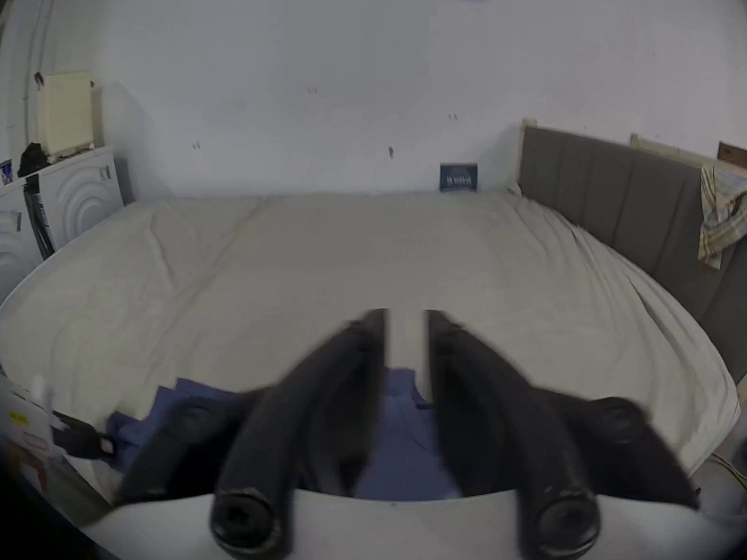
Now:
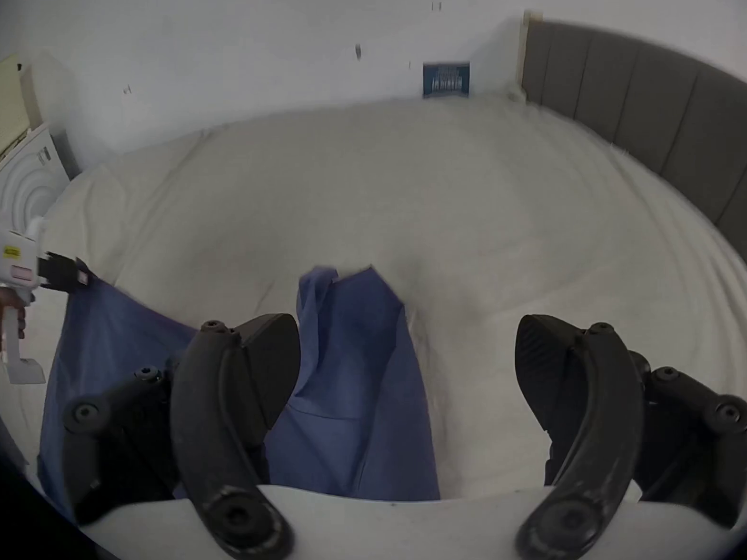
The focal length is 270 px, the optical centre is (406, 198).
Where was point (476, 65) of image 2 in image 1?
[483, 166]
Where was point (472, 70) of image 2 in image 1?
[479, 170]
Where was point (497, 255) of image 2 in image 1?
[470, 294]
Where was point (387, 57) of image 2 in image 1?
[412, 157]
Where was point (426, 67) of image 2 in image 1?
[443, 166]
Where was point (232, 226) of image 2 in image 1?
[298, 265]
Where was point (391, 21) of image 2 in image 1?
[416, 129]
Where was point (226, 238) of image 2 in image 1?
[294, 272]
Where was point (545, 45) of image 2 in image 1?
[534, 147]
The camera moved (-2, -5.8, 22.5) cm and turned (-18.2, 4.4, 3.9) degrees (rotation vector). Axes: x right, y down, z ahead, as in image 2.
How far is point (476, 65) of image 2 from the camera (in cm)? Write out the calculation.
Same point in image 1: (483, 166)
Lens distortion: too large to triangulate
Depth by eye ~ 91.3 cm
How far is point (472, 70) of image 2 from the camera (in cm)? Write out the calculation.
Same point in image 1: (479, 170)
Lens distortion: too large to triangulate
Depth by eye ~ 92.2 cm
